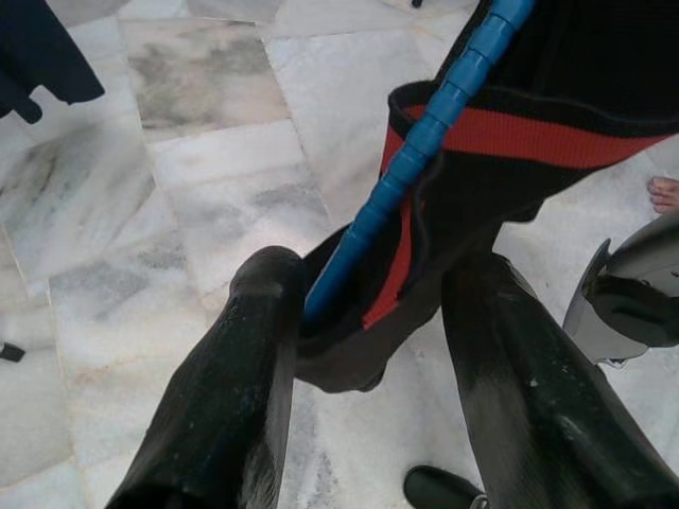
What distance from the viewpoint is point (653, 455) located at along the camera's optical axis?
0.06m

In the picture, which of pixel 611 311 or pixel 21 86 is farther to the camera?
pixel 21 86

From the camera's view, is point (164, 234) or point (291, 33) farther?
point (291, 33)

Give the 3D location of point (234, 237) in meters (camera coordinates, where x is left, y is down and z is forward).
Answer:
(0.200, -0.042, 0.792)

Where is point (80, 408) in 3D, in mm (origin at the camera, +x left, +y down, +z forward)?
(437, 248, 699)

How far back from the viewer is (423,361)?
2.271ft

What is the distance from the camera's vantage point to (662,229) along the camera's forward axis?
332mm

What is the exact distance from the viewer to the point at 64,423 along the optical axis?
27.24 inches

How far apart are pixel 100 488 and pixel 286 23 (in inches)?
38.75

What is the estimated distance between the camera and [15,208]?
0.84 meters

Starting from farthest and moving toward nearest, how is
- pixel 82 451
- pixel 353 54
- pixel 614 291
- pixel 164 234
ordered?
pixel 353 54 > pixel 164 234 > pixel 82 451 > pixel 614 291

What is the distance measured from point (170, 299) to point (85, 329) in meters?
0.16

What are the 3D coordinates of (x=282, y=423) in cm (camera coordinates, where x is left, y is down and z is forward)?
(1.0, 2.8, 7.3)

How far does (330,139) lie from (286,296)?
82.2cm

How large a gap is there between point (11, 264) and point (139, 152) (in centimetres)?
32.1

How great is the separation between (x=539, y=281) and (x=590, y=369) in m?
0.76

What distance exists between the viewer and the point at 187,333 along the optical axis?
73.2 centimetres

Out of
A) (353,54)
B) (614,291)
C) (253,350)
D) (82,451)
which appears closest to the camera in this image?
(253,350)

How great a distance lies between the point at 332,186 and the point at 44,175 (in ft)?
1.96

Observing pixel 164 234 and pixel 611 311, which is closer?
pixel 611 311

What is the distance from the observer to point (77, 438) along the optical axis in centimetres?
68.4

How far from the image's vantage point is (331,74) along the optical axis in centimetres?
91.4

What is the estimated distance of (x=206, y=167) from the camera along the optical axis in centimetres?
84.8
